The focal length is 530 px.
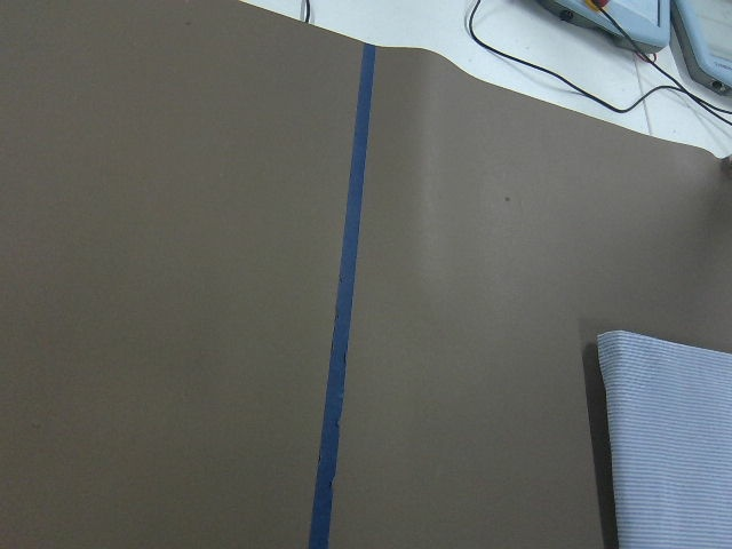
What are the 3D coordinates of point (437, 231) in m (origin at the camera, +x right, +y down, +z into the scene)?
(0.050, -0.032, 0.375)

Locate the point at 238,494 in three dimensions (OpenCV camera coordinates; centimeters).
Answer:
(-6.4, 10.9, 26.7)

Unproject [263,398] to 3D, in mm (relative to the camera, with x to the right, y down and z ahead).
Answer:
(-56, 66, 290)

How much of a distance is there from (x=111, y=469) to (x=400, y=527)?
150mm

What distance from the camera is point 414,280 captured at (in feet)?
1.153

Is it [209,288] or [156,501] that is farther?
[209,288]

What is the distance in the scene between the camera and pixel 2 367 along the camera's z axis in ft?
0.839

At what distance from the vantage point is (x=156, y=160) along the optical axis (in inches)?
12.86

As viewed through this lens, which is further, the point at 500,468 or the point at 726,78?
the point at 726,78

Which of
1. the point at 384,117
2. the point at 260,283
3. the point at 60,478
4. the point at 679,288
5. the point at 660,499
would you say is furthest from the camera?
the point at 679,288

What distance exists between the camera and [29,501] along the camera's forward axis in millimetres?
238

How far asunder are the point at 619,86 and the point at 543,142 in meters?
0.340

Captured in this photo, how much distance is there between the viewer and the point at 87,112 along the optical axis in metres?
0.325

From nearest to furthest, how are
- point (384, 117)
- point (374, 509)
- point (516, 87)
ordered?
1. point (374, 509)
2. point (384, 117)
3. point (516, 87)

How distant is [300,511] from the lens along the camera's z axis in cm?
27.3

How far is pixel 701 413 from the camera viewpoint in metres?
0.382

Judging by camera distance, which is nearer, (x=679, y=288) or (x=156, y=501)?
(x=156, y=501)

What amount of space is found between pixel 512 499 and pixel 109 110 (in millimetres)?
340

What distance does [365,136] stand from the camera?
38.8 cm

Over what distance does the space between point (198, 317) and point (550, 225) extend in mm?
270

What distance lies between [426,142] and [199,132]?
0.165 meters

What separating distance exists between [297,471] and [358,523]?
4.2 centimetres

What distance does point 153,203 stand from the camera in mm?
315
